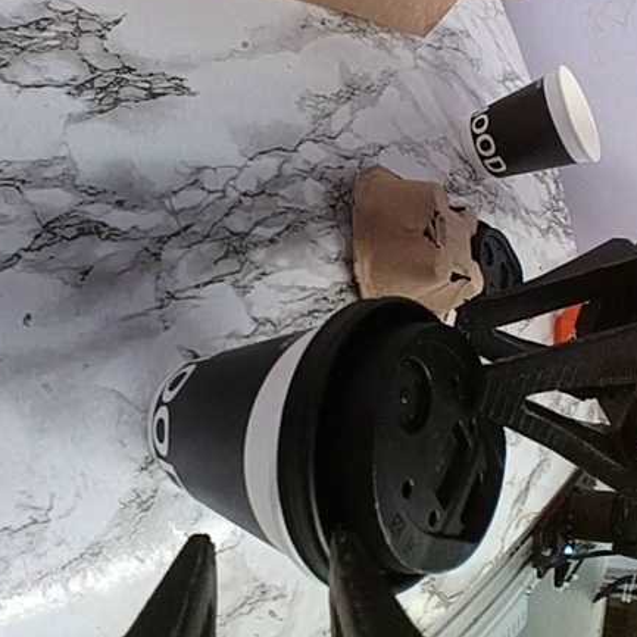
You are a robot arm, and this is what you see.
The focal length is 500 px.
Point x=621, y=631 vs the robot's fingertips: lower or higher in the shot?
lower

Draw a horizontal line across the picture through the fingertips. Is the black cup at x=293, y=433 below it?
no

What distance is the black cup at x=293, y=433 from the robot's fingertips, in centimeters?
2.8

